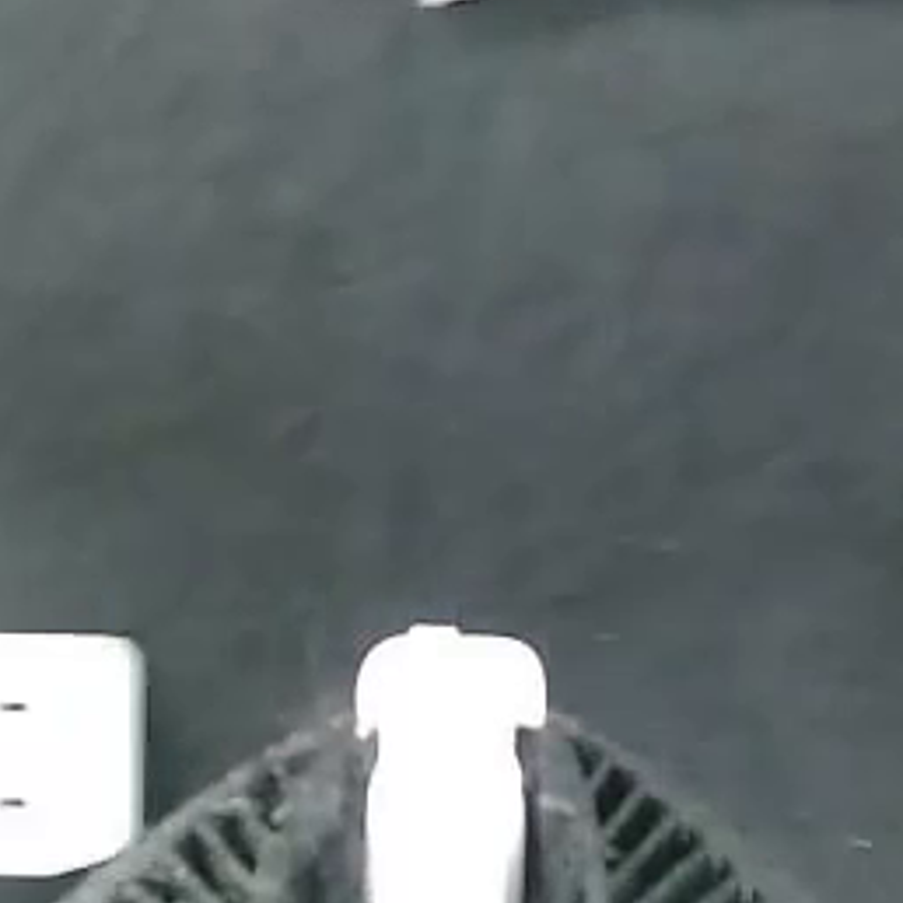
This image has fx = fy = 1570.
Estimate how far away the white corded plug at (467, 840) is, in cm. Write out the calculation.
True span ≈ 1.2 cm
Opposite edges: (365, 840), (526, 840)
Apparent span = 526 - 365 = 161 px
Distance = focal length · true span / apparent span = 1570 · 1.2 / 161 = 11.7 cm
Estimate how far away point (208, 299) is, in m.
0.213
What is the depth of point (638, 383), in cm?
21.0
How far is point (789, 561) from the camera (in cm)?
20.8
